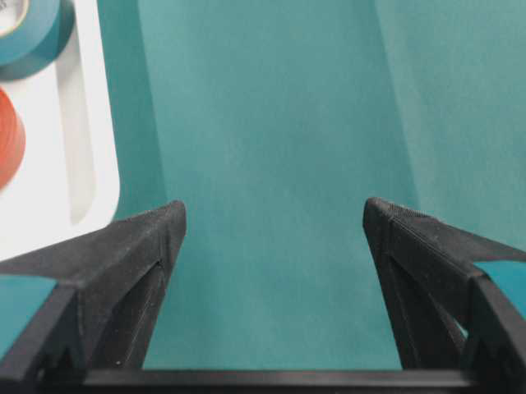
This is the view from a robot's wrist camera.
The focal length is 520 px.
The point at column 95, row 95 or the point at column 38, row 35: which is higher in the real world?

The point at column 95, row 95

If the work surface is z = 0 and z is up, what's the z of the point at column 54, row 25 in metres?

0.020 m

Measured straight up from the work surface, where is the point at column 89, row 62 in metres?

0.042 m

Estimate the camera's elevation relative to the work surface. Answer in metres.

0.256 m

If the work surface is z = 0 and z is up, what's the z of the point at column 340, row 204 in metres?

0.000 m

